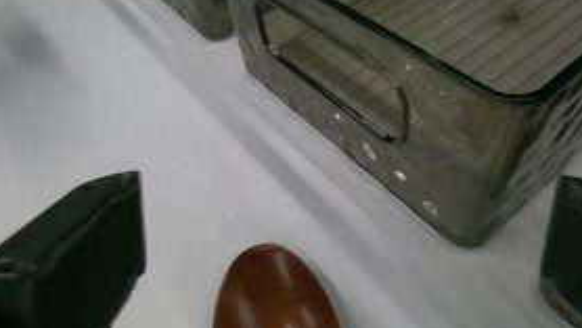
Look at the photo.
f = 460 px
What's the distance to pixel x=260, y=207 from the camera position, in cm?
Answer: around 18.8 centimeters
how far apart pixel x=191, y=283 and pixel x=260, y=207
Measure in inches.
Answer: around 1.6 inches
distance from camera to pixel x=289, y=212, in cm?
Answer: around 18.5 centimeters
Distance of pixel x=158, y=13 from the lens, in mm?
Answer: around 291 millimeters
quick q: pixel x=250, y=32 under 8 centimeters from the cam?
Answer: nope
